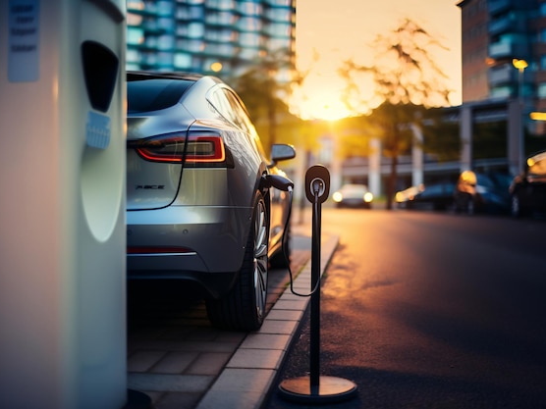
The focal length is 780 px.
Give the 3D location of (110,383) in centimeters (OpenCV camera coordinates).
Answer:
(-62, 69, 301)

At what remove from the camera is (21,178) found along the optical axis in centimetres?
262

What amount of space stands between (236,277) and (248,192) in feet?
1.68

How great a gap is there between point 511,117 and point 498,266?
161ft

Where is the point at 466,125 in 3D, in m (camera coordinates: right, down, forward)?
(14.68, -6.02, 59.00)

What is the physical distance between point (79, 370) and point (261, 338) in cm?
202

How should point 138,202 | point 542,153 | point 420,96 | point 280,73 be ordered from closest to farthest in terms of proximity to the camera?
point 138,202 → point 542,153 → point 280,73 → point 420,96

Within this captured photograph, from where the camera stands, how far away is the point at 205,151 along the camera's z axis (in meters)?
4.21

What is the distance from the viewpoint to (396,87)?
37789 mm

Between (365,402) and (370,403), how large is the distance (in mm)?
28

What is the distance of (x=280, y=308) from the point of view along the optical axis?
18.9 ft

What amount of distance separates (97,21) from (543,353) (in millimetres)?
3181

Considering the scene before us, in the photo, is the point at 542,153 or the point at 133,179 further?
the point at 542,153

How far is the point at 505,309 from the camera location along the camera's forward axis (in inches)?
241

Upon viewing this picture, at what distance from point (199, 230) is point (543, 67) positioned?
68999 millimetres

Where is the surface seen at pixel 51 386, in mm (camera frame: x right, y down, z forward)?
(-738, 609, 2619)

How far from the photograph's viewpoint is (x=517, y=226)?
16720mm

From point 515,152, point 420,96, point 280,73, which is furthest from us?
point 515,152

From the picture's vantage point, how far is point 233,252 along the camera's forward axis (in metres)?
4.27

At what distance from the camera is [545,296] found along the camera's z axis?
677 centimetres

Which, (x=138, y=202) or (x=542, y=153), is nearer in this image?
(x=138, y=202)

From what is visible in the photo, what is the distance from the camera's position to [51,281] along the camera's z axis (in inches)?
103
